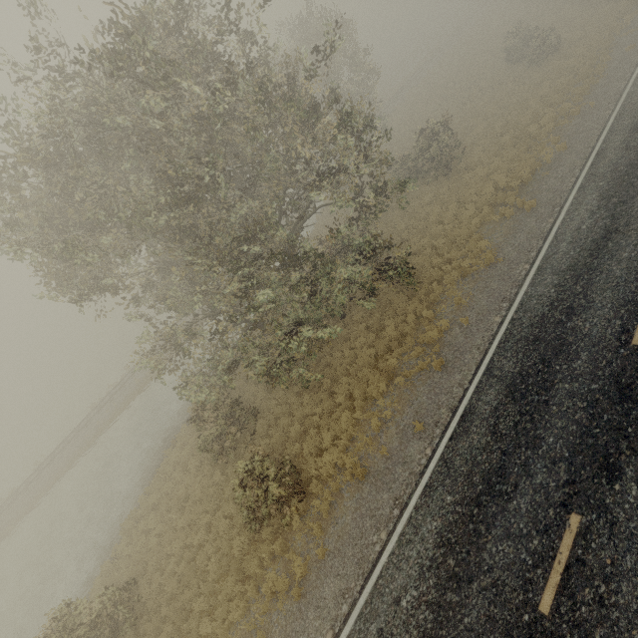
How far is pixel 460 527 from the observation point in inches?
344

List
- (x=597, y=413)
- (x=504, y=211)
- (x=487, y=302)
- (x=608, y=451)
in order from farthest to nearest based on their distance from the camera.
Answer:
(x=504, y=211), (x=487, y=302), (x=597, y=413), (x=608, y=451)

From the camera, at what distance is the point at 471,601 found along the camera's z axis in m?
7.64

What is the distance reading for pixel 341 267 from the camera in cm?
1360

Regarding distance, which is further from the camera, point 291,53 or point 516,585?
point 291,53

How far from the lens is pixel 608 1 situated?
2709cm

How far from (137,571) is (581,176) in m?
27.6

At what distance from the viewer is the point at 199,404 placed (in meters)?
15.0

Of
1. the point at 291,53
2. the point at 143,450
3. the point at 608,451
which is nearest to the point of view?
the point at 608,451

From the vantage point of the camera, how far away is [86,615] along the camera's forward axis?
38.6 feet

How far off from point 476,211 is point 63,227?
782 inches

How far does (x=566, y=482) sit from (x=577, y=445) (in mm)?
1059

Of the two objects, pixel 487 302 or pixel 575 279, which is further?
pixel 487 302

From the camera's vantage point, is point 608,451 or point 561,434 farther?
point 561,434

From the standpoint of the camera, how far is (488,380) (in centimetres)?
1106

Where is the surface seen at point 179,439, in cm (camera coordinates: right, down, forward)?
(-885, 765, 2031)

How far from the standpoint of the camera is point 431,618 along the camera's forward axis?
786 cm

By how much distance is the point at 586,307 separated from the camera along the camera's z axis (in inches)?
421
